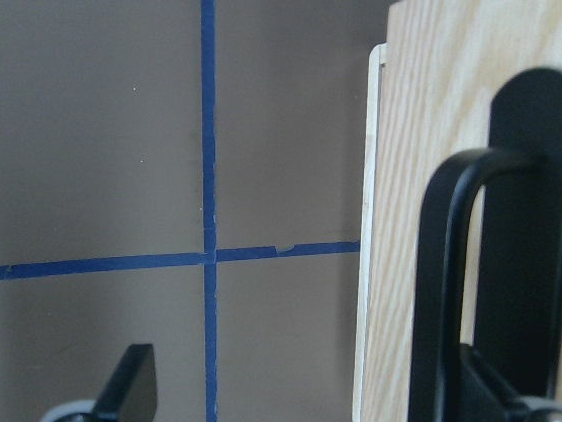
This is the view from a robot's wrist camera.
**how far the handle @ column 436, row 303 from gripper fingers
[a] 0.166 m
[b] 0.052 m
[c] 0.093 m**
[b]

